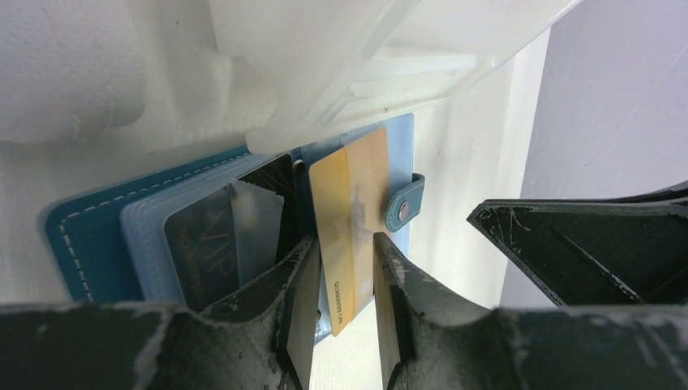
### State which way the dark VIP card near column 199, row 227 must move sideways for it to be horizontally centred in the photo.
Right.

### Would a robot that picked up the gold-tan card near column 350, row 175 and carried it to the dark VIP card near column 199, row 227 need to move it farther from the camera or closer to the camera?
Closer.

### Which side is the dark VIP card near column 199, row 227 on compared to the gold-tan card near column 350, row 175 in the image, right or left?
Left.

